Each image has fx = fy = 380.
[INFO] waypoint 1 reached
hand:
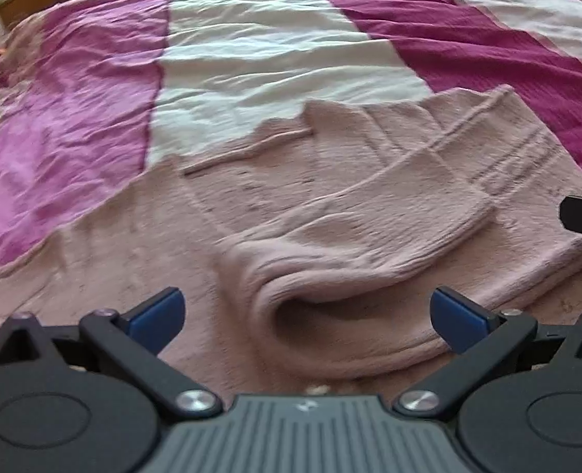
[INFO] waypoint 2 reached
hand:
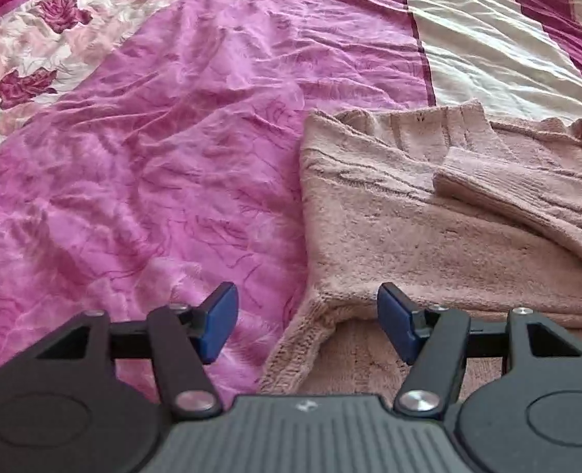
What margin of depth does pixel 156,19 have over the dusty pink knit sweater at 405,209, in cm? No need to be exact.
The gap is 26 cm.

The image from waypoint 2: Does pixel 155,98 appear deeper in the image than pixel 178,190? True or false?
True

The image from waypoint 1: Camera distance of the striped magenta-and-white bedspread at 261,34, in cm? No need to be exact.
Its depth is about 50 cm.

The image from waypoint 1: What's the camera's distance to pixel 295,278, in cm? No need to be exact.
About 17 cm from the camera.

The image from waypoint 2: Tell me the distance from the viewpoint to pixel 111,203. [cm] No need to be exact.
24 cm, roughly.

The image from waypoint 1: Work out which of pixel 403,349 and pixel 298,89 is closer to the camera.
Pixel 403,349.

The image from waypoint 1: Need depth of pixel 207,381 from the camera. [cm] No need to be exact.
It's about 19 cm away.

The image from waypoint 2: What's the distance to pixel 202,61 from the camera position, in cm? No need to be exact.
It's about 38 cm away.

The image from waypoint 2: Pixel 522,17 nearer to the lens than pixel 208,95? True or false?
False

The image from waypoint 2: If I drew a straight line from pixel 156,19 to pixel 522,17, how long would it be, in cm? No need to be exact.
Best guess: 66 cm.

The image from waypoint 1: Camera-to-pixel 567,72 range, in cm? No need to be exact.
27 cm or so.

